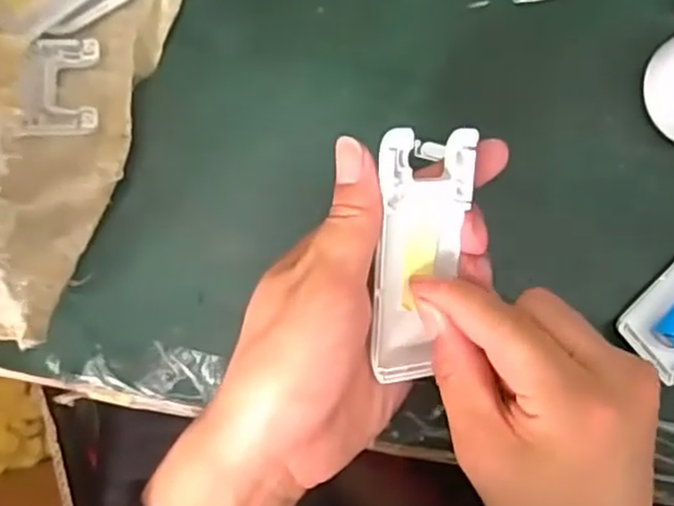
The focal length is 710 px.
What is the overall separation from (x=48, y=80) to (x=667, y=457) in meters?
0.334

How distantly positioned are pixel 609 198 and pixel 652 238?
3.0 cm

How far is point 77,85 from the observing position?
320 mm

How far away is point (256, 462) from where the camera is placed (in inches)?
10.58

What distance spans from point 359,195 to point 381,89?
3.55 inches

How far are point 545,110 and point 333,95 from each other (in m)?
0.104

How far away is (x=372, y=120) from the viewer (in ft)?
1.124

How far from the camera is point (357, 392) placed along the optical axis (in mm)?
291

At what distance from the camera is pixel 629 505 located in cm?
25.8

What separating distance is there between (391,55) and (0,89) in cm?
17.2

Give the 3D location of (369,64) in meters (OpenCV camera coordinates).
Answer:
(0.017, -0.089, 0.342)

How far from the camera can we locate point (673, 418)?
337 millimetres

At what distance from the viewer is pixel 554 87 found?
345 millimetres

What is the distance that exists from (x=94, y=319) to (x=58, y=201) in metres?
0.054

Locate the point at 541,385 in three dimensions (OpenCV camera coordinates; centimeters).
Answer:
(7.3, 4.7, 24.3)

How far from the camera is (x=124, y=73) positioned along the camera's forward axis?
1.040 feet

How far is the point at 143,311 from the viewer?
32.5 centimetres

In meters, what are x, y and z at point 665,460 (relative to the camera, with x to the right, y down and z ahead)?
(0.165, 0.103, 0.336)
